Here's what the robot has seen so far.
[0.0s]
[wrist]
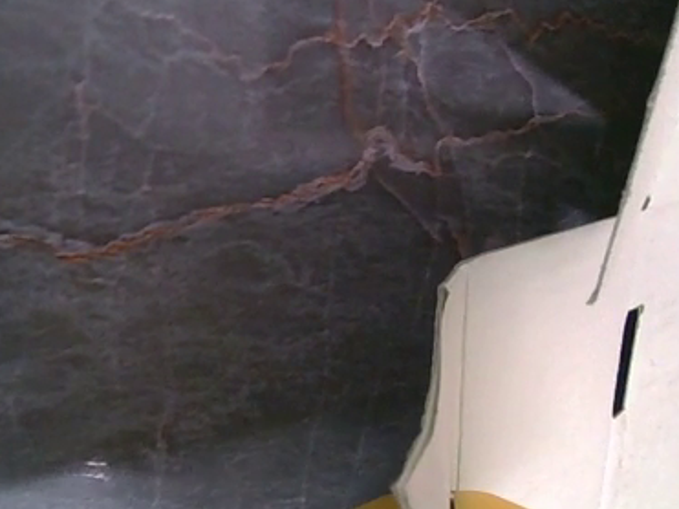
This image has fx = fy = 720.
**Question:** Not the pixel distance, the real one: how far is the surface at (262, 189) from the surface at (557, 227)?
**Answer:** 5.7 cm

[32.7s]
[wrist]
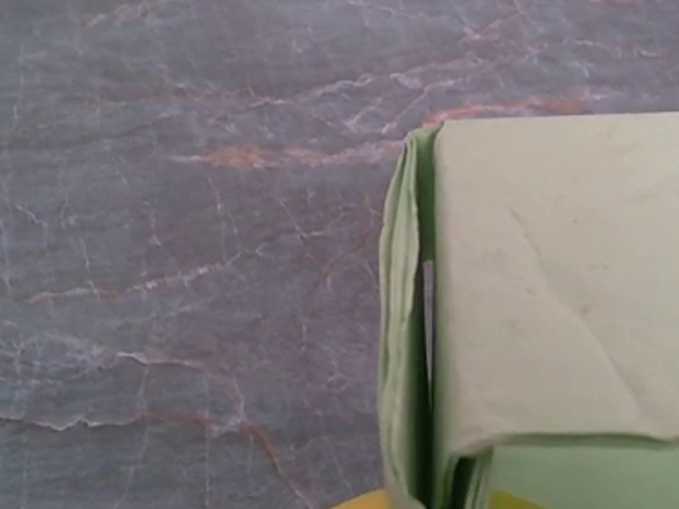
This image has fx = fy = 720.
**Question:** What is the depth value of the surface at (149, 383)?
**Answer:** 21.3 cm

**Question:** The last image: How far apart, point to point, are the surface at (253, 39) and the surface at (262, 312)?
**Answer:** 13.3 cm

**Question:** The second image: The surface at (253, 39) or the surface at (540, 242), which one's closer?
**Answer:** the surface at (540, 242)

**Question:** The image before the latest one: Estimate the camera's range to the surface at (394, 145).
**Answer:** 10.1 cm

